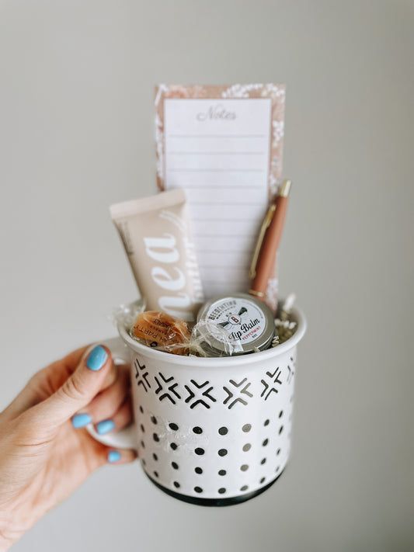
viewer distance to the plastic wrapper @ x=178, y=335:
37.2 cm
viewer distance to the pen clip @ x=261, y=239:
41.4 cm
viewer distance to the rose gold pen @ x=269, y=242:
40.9 cm
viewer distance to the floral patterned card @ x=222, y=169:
41.2 cm
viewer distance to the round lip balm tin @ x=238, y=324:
36.9 cm
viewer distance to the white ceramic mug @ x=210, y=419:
36.3 cm
